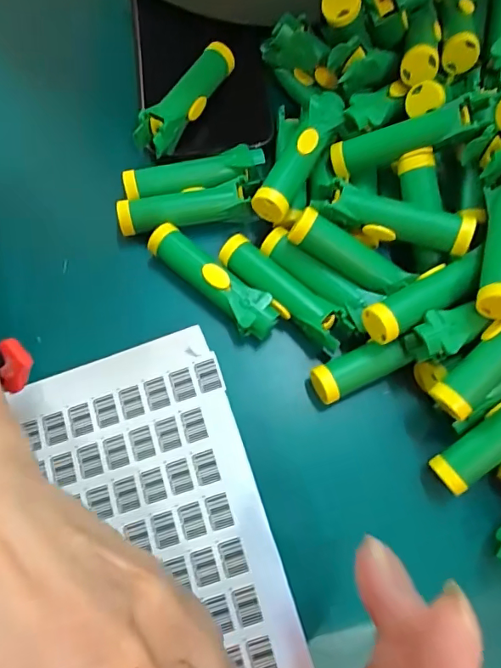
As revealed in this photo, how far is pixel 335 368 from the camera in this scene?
239 mm

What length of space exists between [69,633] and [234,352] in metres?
0.168

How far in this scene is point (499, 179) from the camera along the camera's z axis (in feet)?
0.783

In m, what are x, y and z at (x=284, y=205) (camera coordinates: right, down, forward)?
(0.018, -0.068, 0.252)

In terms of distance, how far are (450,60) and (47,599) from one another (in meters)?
0.312

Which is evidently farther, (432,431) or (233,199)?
(233,199)

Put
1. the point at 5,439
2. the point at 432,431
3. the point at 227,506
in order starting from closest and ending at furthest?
1. the point at 5,439
2. the point at 227,506
3. the point at 432,431

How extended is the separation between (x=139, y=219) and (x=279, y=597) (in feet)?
0.666

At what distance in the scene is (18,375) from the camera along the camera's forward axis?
0.663 feet

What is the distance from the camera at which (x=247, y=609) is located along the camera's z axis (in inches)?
8.07

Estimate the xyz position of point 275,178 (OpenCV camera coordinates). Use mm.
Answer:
(13, -84, 257)

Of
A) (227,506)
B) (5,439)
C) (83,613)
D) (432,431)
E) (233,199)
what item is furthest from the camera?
(233,199)

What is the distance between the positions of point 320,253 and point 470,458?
123 mm

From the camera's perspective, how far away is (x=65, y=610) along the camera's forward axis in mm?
126

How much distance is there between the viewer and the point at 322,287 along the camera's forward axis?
0.255 meters

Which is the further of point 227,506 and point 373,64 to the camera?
point 373,64

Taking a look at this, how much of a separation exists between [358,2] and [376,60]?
2.9cm

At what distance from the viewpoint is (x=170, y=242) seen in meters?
0.260

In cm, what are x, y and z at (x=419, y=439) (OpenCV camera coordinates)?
(8.7, 5.5, 24.7)

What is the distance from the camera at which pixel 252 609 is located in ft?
0.672

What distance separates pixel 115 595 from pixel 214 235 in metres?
0.198

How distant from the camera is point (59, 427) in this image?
0.760 ft
